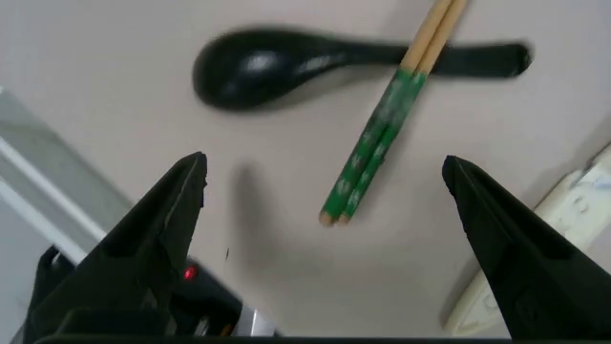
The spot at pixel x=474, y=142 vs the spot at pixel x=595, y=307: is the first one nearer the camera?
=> nope
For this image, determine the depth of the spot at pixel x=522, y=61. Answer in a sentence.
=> The scene depth at the spot at pixel x=522, y=61 is 6.5 inches.
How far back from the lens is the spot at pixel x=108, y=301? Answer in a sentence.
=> The scene depth at the spot at pixel x=108, y=301 is 2.5 inches.
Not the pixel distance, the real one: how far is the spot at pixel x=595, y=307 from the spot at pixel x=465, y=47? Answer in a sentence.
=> distance from the spot at pixel x=595, y=307 to the spot at pixel x=465, y=47 is roughly 5.6 inches
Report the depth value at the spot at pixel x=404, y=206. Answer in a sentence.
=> The spot at pixel x=404, y=206 appears at a camera distance of 6.9 inches.
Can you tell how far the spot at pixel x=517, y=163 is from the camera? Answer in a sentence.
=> The spot at pixel x=517, y=163 lies at roughly 6.8 inches from the camera.
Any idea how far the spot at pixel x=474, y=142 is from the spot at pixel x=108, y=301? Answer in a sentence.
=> From the spot at pixel x=474, y=142 to the spot at pixel x=108, y=301 it is 7.1 inches.
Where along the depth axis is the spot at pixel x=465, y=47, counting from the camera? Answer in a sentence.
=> Judging by eye, the spot at pixel x=465, y=47 is 6.5 inches from the camera.
